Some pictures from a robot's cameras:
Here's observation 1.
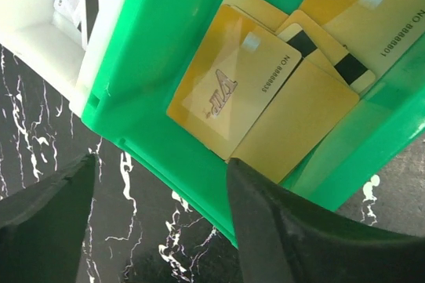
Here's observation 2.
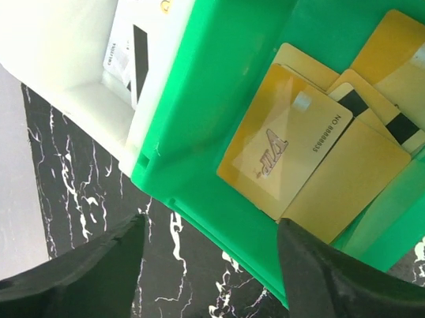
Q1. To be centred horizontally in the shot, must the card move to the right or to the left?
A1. left

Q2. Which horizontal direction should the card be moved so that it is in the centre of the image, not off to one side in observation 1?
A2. left

